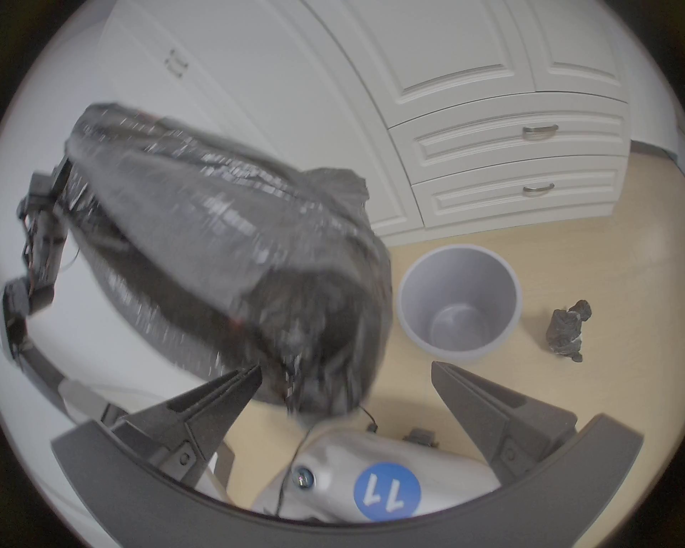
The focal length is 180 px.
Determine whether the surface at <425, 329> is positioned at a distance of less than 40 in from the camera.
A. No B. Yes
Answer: B
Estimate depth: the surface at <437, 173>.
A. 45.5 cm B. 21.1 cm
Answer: A
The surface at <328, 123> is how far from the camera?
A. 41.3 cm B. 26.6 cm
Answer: A
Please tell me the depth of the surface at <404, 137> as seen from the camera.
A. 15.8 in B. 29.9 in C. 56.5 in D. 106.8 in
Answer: A
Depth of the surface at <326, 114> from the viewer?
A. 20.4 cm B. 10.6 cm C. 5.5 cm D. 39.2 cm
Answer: D
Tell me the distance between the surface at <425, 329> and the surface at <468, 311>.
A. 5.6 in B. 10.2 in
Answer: A
